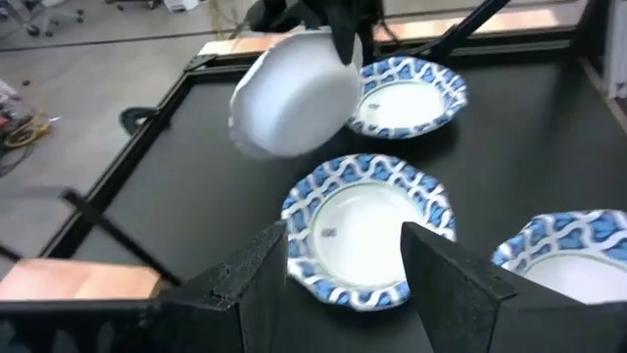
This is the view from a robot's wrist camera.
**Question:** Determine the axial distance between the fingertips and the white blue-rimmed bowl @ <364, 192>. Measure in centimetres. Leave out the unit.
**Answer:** 27.3

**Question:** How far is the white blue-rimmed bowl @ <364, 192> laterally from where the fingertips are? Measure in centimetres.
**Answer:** right: 5.0

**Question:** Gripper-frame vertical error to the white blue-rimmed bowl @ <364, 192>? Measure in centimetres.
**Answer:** down: 9.6

